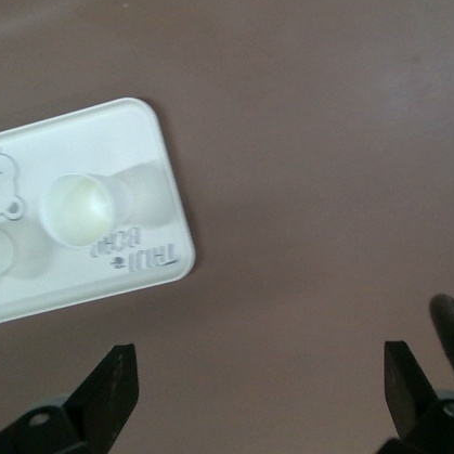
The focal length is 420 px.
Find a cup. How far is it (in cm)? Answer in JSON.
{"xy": [81, 205], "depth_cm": 46.4}
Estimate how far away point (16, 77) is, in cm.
49.2
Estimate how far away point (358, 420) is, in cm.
52.2
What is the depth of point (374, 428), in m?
0.522
